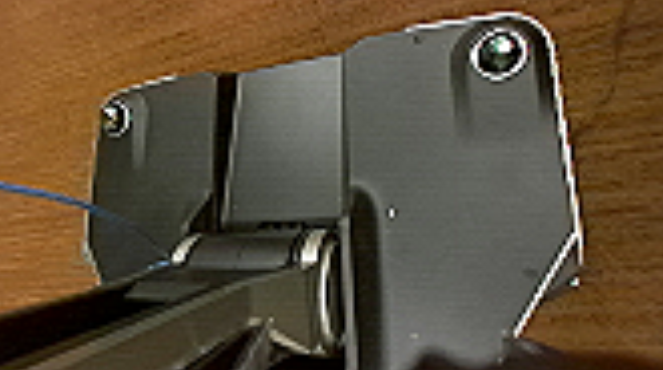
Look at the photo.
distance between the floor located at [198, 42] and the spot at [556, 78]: 0.70 metres
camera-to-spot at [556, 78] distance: 0.38 metres
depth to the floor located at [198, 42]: 0.79 metres
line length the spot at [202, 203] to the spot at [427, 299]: 0.31 metres
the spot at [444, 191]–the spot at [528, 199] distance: 0.08 metres
